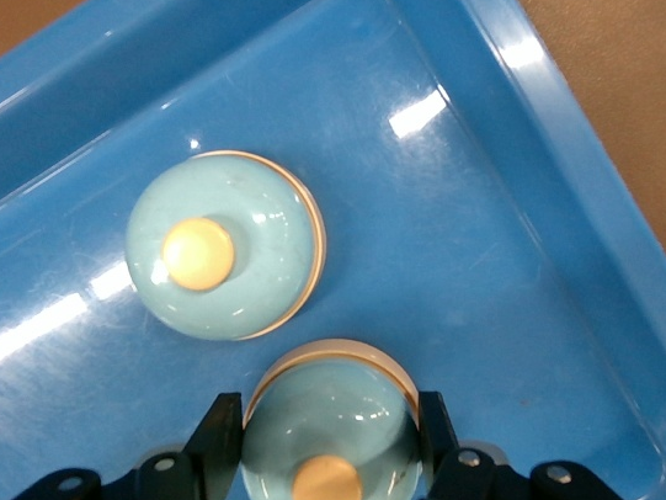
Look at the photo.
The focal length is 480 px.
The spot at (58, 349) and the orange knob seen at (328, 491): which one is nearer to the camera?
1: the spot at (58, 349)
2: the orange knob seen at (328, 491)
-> 2
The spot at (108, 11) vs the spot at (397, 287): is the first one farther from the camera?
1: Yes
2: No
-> 2
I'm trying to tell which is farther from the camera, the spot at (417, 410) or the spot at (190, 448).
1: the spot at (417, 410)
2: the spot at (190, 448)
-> 1
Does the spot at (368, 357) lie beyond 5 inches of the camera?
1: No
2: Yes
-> 2
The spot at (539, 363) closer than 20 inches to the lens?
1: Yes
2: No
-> 1
